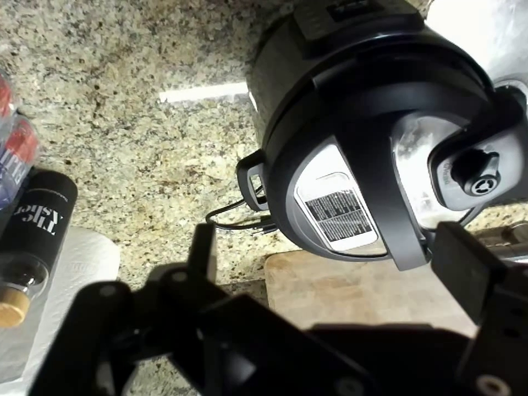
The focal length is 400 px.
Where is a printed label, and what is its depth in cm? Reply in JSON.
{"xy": [36, 213], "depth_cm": 52.6}
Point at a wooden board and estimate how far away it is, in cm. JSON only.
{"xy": [324, 290], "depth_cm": 68.3}
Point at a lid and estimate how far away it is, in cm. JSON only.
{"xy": [4, 304], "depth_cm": 43.6}
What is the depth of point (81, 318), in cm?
9.7
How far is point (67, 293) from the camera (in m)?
0.567
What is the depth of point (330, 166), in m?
0.339
